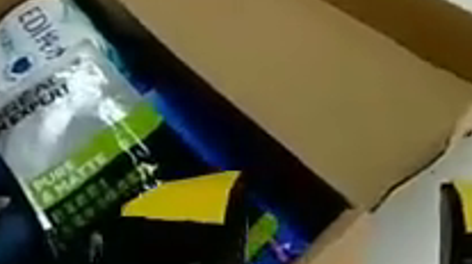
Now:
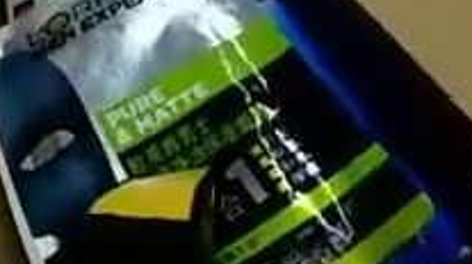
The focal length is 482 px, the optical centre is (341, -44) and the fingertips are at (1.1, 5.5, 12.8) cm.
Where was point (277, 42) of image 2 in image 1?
[153, 119]
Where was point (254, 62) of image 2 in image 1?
[137, 135]
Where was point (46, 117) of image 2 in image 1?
out of view
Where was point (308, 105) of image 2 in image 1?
[178, 160]
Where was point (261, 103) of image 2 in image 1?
[144, 163]
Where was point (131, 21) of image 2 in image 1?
[47, 115]
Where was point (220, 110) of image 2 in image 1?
[115, 171]
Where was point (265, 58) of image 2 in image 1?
[145, 131]
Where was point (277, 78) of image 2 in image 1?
[154, 144]
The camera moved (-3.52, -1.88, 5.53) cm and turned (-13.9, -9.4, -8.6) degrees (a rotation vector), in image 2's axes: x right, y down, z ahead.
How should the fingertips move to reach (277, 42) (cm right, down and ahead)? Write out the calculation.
Same point in image 1: (153, 119)
Lens distortion: too large to triangulate
Estimated depth ≈ 17.1 cm
Right of the camera = (x - centre x) × depth / focal length = (277 - 341) × 17.1 / 482 = -2.3 cm
Down from the camera = (y - centre y) × depth / focal length = (42 - (-44)) × 17.1 / 482 = 3.1 cm
Offset = (right, down, depth) - fingertips = (-2.3, 3.1, 17.1) - (1.1, 5.5, 12.8) = (-3.4, -2.4, 4.3) cm
Between the fingers? no
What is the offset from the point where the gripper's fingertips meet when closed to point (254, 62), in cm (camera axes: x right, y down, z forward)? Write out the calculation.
Same point in image 1: (137, 135)
Lens distortion: too large to triangulate
Estimated depth ≈ 16.5 cm
Right of the camera ≈ -3.1 cm
Down from the camera ≈ 3.8 cm
Offset = (right, down, depth) - fingertips = (-3.1, 3.8, 16.5) - (1.1, 5.5, 12.8) = (-4.2, -1.7, 3.7) cm
Between the fingers? no
